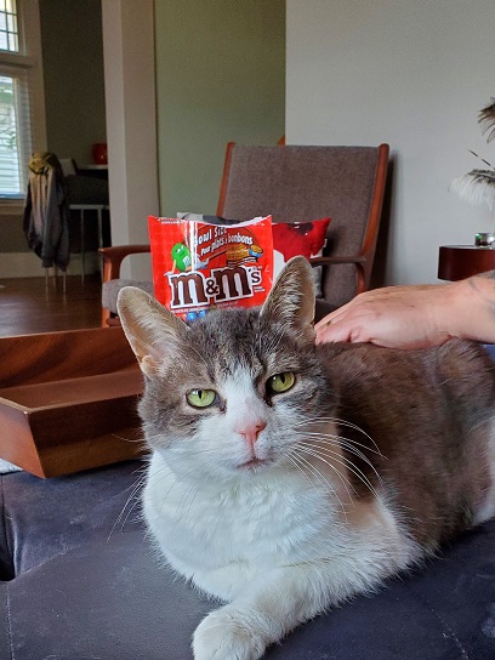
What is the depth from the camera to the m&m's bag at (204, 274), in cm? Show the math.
Edge pixels: (151, 267), (274, 267)
Actual span across the view ≈ 20.7 cm
Apparent span = 274 − 151 = 123 px
Focal length ≈ 680 px
Distance from the camera = focal length × actual span ÷ apparent span = 680 × 20.7 ÷ 123 = 114.4 cm
